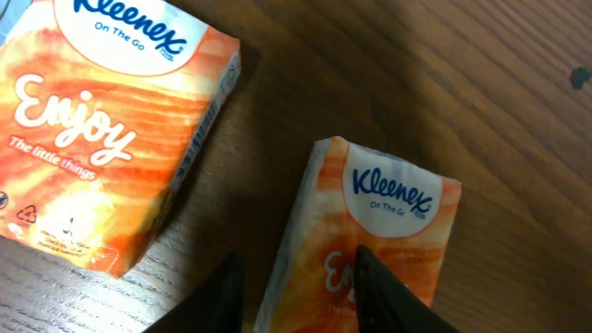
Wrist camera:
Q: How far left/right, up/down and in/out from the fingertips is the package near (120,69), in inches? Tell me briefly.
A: Shift 1.8 in to the left, 2.4 in up and 0.3 in forward.
